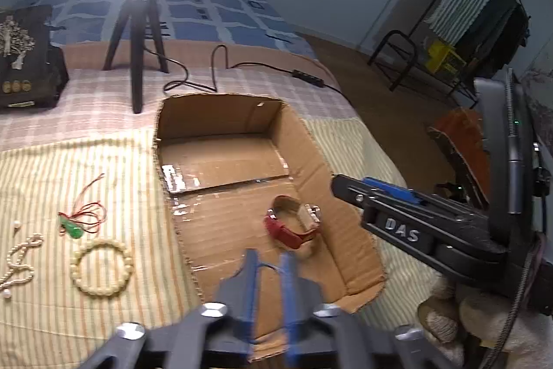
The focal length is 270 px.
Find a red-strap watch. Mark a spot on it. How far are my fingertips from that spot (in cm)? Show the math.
Where the fingertips would meet: at (267, 259), depth ≈ 13.1 cm
Red-strap watch: at (307, 212), depth ≈ 29.4 cm
Forward = object depth − fingertip depth = 29.4 − 13.1 = 16.3 cm
Right of the fingertips ≈ 4.3 cm
Down from the fingertips ≈ -1.0 cm
Distance = √(forward² + right² + down²) = √(16.3² + 4.3² + (-1.0)²) = 16.9 cm
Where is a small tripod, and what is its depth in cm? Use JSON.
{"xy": [140, 4], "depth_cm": 24.8}
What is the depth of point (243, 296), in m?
0.08
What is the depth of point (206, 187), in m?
0.29
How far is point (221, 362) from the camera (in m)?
0.06
